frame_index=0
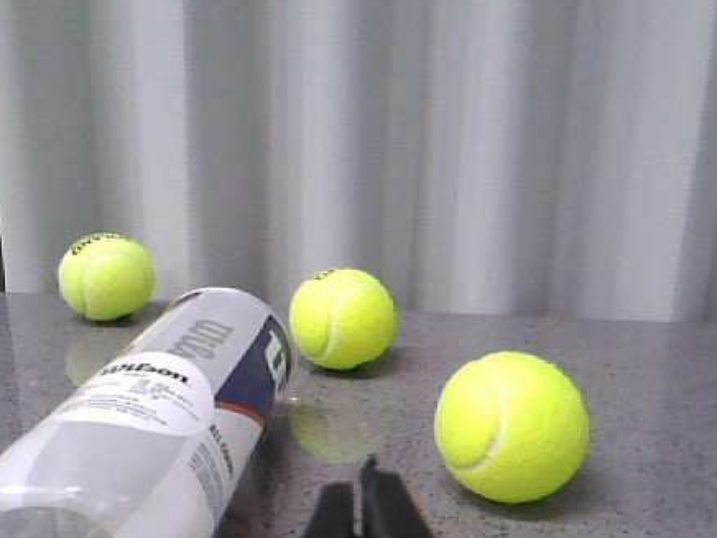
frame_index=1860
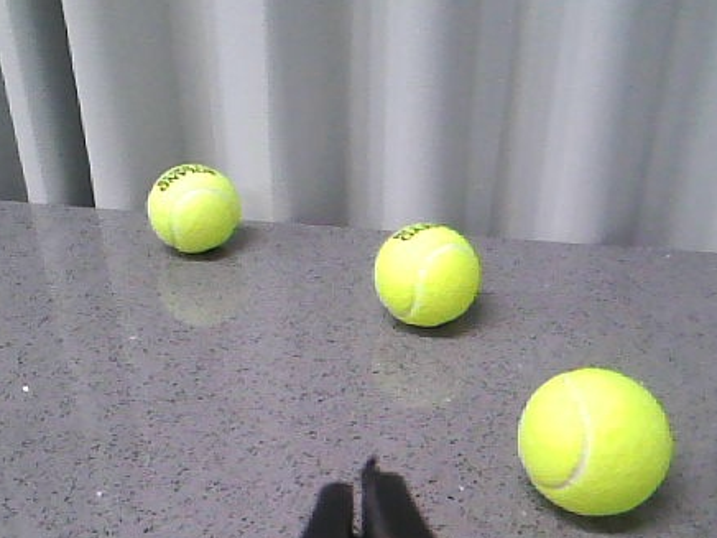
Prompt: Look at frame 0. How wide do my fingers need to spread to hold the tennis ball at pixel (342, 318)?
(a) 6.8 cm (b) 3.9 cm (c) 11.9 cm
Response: a

